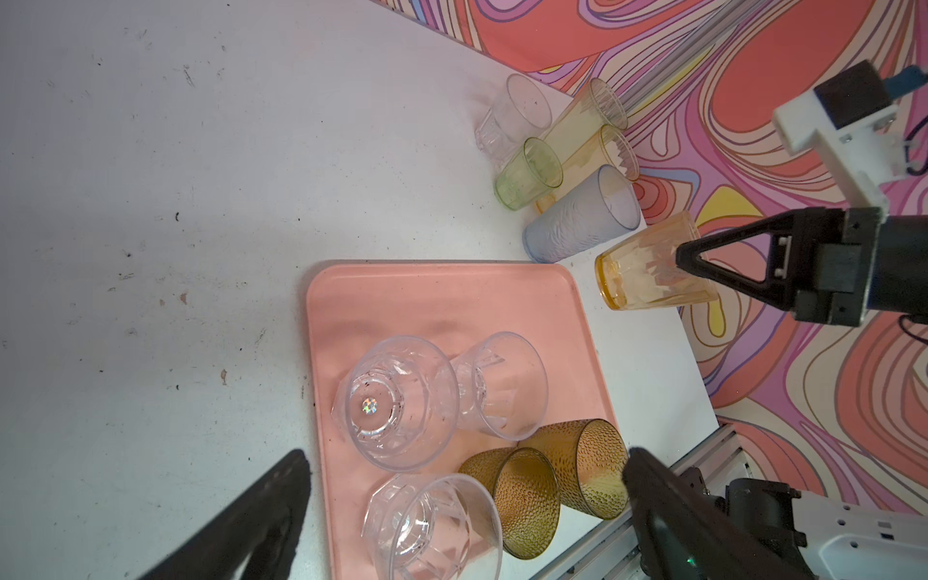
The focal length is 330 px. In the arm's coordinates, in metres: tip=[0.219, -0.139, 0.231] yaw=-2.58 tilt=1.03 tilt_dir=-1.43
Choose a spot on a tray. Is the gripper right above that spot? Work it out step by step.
Tray: at (446, 303)
Spot straight below the gripper: (312, 453)
Gap right in the image ≈ 0.114 m
Gap up in the image ≈ 0.143 m
Image right, in the arm's axes = (cos(yaw), sin(yaw)) = (cos(-2.58), sin(-2.58)) = (-0.846, -0.533)
Image up, in the arm's axes = (-sin(yaw), cos(yaw)) = (0.533, -0.846)
Move = gap right × image right + gap up × image up = 0.114 × (-0.846, -0.533) + 0.143 × (0.533, -0.846) = (-0.020, -0.182) m
New position = tip + move = (0.219, -0.139) + (-0.020, -0.182) = (0.199, -0.321) m
Distance to move = √((-0.020)² + (-0.182)²) = 0.183 m
Lined up (within 0.02 m)? 0.183 ≥ 0.02, so no
